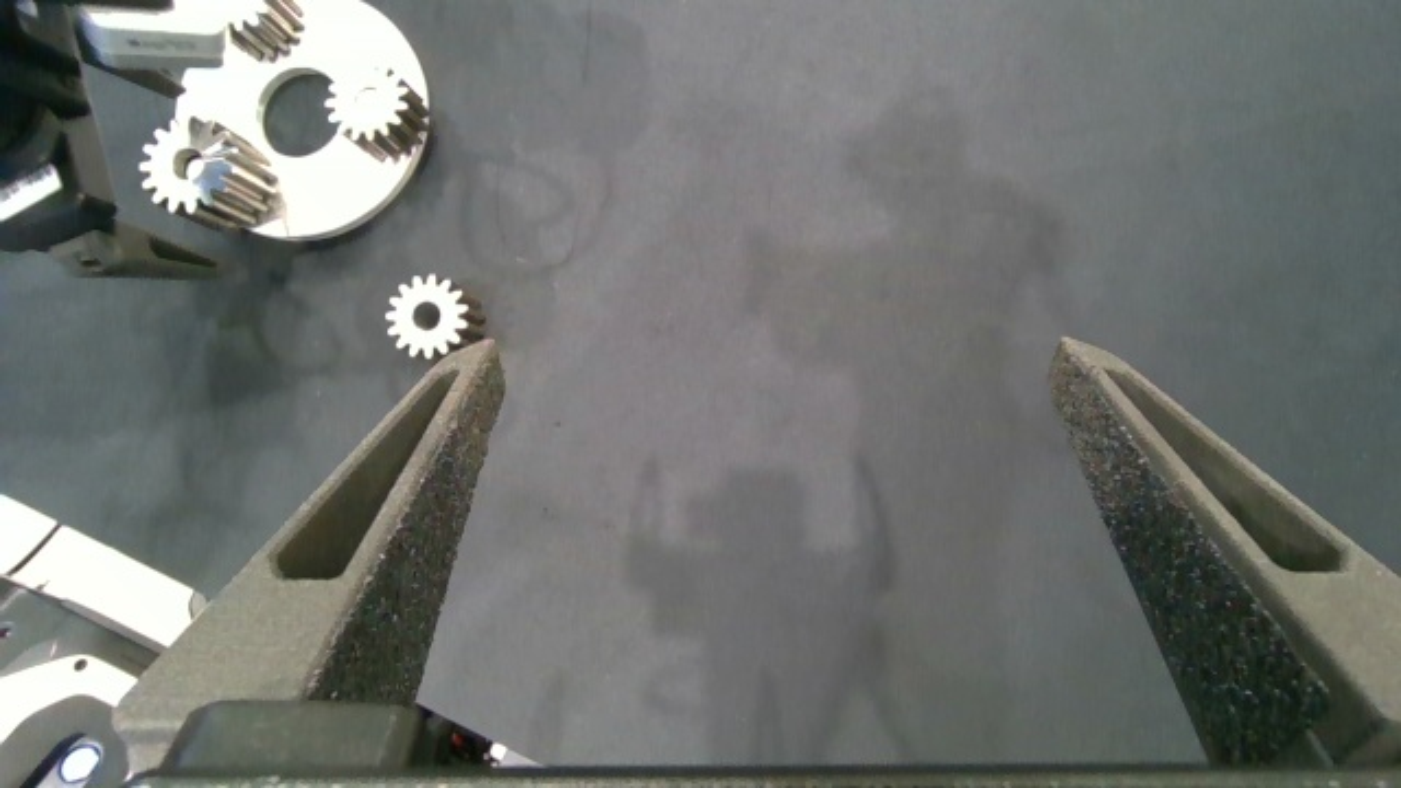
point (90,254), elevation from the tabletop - 9.4 centimeters
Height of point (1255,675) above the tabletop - 28.5 centimeters
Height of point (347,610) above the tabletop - 29.3 centimeters
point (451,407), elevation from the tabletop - 26.3 centimeters
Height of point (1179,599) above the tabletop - 27.1 centimeters
